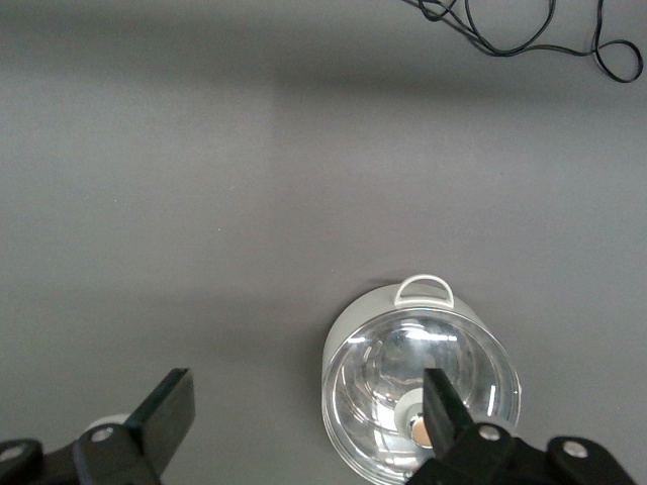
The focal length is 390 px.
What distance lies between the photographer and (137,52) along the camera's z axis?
22.00 inches

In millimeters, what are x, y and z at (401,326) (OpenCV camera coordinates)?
(106, 116, 547)

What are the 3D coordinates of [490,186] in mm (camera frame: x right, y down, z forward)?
(238, -84, 565)

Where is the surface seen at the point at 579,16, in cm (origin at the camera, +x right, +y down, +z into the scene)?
(35.0, -31.4, 53.5)

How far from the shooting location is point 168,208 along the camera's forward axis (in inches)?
22.99

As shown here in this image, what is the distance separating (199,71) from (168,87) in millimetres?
52

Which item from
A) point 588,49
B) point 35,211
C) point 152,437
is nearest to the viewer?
point 152,437

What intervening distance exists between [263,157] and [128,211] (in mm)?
221

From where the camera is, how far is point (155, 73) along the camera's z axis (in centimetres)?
56.2

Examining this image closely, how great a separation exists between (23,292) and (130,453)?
2.164 feet

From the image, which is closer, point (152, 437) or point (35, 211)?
point (152, 437)

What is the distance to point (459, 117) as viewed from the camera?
1.821 ft

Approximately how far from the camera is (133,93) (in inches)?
22.28

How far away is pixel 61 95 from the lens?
22.42 inches

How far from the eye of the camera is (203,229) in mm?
586

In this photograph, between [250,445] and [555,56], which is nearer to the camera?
[555,56]

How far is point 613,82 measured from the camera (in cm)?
54.3

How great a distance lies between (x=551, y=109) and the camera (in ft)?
1.803

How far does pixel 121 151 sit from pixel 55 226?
159mm

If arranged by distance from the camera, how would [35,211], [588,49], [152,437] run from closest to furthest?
[152,437] < [588,49] < [35,211]

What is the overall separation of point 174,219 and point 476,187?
448 mm

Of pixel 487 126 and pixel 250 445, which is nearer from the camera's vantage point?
pixel 487 126

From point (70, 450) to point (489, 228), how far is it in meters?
0.564
